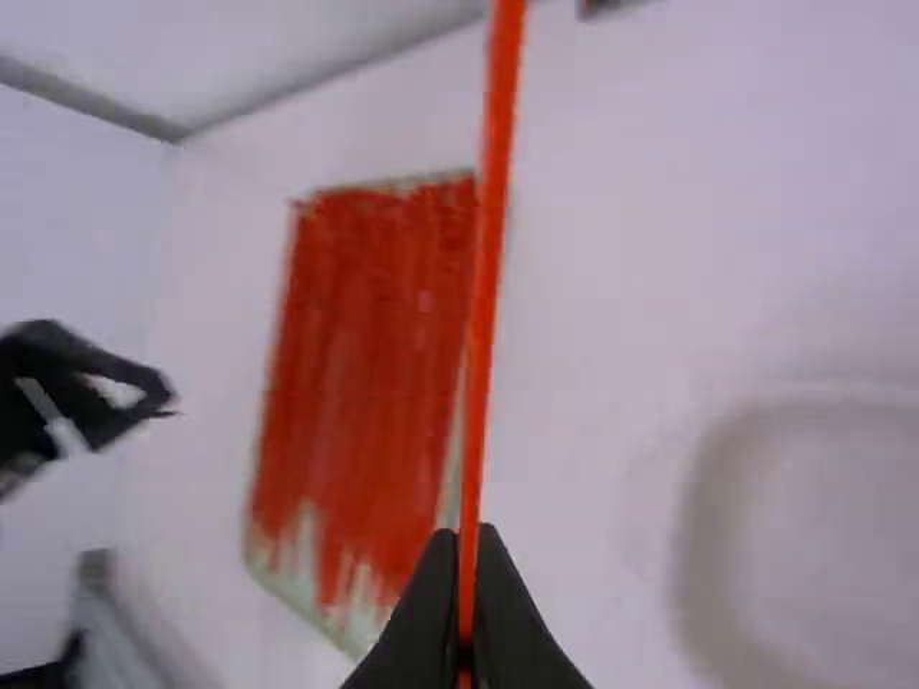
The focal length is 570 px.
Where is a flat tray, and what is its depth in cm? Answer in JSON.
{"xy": [371, 416], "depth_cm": 44.9}
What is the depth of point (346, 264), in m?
0.496
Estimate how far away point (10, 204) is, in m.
0.705
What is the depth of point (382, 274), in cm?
46.0
